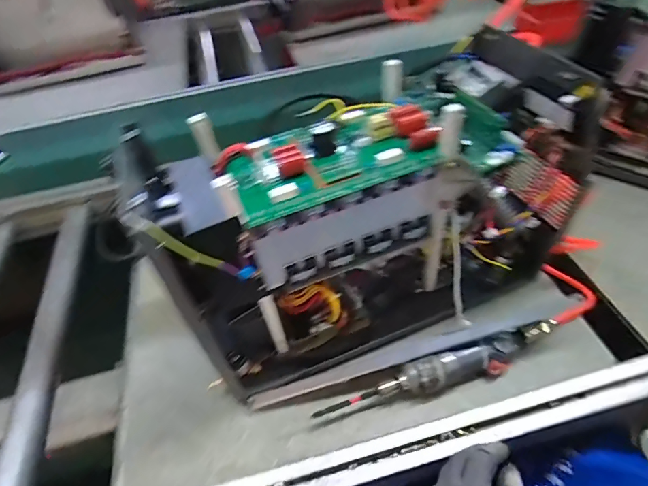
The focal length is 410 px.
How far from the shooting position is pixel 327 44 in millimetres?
1212

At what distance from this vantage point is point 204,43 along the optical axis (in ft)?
4.61

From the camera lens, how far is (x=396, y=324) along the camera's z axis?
0.58m

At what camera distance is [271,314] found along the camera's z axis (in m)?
0.47

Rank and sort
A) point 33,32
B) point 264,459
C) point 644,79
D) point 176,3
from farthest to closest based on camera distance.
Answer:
point 176,3, point 33,32, point 644,79, point 264,459

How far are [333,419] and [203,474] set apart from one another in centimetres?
15.6

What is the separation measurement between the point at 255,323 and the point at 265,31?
1.45 metres

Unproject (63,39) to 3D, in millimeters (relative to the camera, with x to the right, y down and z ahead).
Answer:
(-778, -607, 1221)

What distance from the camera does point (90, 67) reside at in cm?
127.9

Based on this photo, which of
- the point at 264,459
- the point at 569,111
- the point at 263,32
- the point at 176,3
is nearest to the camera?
the point at 569,111

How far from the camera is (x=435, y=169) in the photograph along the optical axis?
1.369 ft

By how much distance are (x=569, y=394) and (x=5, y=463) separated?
0.69 m

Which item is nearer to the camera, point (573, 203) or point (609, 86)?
point (573, 203)

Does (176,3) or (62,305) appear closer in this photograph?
(62,305)

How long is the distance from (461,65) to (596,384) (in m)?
0.41

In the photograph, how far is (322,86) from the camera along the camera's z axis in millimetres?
1173

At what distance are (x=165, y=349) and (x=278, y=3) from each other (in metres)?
1.16

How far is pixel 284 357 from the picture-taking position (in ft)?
1.73

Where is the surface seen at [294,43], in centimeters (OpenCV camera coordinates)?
(-9.2, -62.2, 127.2)

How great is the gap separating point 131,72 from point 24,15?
0.30m

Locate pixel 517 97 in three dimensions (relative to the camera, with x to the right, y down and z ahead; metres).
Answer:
(0.218, -0.163, 0.459)

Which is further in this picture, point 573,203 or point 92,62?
point 92,62

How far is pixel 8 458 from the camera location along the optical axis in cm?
51.0
